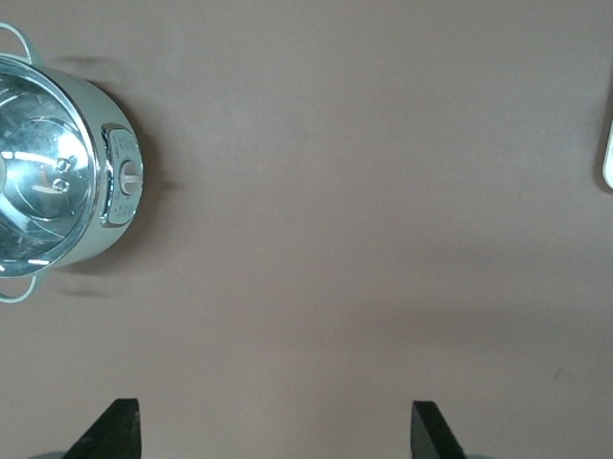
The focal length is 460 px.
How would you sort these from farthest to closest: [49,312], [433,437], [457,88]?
[49,312], [457,88], [433,437]

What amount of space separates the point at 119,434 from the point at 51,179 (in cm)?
53.0

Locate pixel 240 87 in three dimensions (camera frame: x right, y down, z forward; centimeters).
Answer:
(-8.6, -18.5, 60.8)

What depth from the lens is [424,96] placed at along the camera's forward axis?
59.6 cm

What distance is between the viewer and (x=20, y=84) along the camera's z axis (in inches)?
20.37

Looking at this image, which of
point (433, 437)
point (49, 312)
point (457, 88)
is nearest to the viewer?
point (433, 437)

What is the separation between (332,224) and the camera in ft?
2.039

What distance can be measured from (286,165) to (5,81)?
335 mm

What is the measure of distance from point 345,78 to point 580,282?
0.413 meters

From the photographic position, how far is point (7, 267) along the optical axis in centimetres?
52.4

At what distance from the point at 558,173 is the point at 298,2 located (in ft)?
1.305

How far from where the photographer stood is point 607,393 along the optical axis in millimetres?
625

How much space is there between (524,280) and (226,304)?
40.8cm

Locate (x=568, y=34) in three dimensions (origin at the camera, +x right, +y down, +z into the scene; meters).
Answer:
(0.323, -0.240, 0.577)

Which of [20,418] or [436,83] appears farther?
[20,418]

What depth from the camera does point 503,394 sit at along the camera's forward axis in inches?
24.98

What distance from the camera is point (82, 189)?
0.569m

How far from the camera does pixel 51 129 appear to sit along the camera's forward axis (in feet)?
1.885

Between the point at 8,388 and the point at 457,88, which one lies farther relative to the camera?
the point at 8,388

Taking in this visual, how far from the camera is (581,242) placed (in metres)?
0.604

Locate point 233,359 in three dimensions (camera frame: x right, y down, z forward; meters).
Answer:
(-0.105, 0.188, 0.653)

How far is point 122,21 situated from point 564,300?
2.270ft

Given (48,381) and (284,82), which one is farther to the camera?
(48,381)
